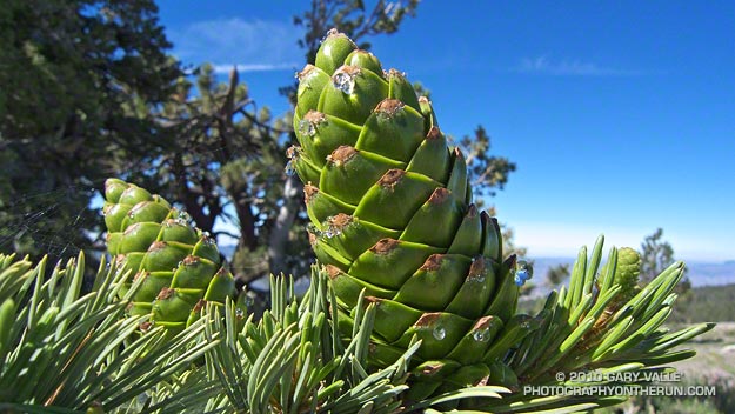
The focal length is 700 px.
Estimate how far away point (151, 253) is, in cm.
22.6
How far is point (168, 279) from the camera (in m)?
0.225
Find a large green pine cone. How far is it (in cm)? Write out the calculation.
Location: (398, 218)
Endpoints: (320, 48), (479, 380)
Size in pixels = √((479 − 320)² + (380 − 48)²) = 368 px
True size ≈ 11.0 cm
Depth = focal length × true size ÷ size in pixels = 700 × 11.0 ÷ 368 = 20.9 cm
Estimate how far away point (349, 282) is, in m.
0.211
